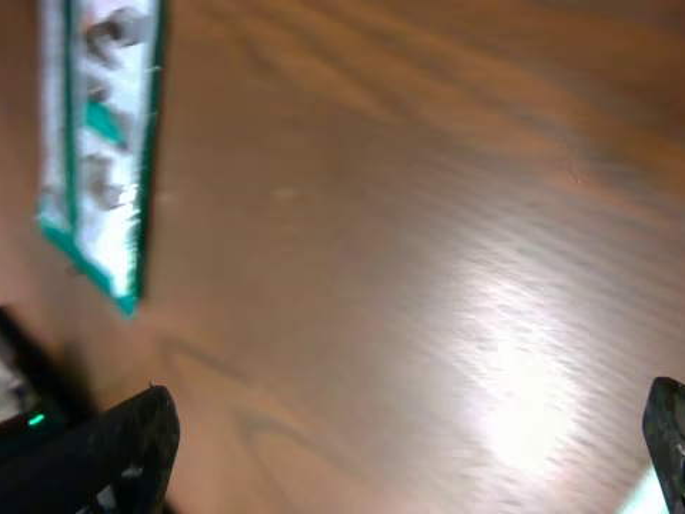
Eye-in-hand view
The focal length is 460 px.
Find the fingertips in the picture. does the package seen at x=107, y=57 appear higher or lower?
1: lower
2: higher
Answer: 2
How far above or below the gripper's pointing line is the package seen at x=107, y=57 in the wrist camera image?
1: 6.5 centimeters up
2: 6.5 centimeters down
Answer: 1
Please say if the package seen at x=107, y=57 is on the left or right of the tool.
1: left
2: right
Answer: 1
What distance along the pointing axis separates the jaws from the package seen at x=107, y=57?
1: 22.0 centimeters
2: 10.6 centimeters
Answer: 1
